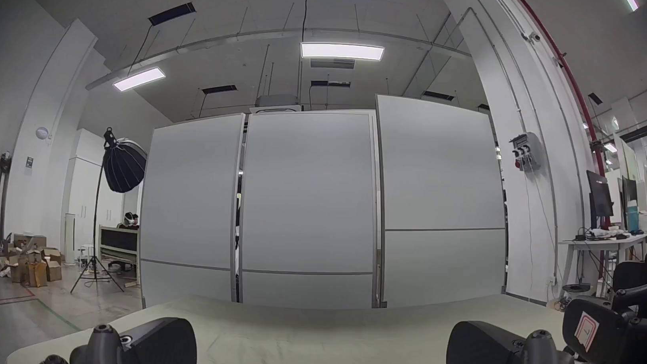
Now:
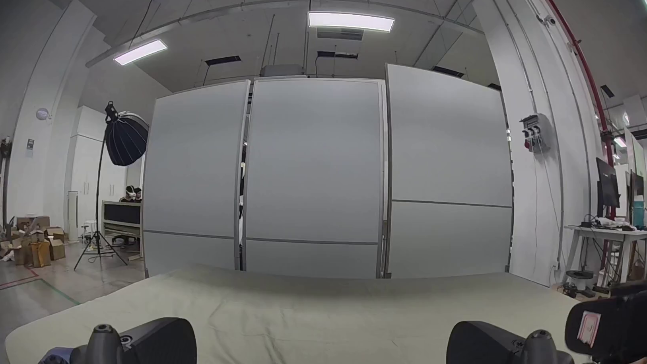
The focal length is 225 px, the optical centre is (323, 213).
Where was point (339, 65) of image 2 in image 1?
[332, 94]
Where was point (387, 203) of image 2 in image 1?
[380, 232]
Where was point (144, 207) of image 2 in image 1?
[141, 234]
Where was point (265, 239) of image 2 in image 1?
[261, 271]
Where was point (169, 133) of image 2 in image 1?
[166, 164]
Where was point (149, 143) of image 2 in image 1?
[146, 172]
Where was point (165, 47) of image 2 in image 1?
[163, 75]
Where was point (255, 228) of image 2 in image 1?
[251, 259]
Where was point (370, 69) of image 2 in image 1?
[362, 98]
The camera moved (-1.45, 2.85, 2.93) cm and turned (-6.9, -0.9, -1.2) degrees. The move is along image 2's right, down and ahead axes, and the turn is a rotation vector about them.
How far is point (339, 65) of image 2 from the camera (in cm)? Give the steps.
Same point in image 1: (332, 94)
Lens distortion: too large to triangulate
Estimated depth ≈ 644.3 cm
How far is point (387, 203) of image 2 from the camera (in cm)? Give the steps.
Same point in image 1: (380, 232)
Lens distortion: small
Corrected for the turn = (380, 232) rotated by (6.9, 0.9, 1.2) degrees = (383, 206)
Disparity in x = 383 − 387 = -4 px, too small to triangulate
Estimated depth ≈ 154.6 cm
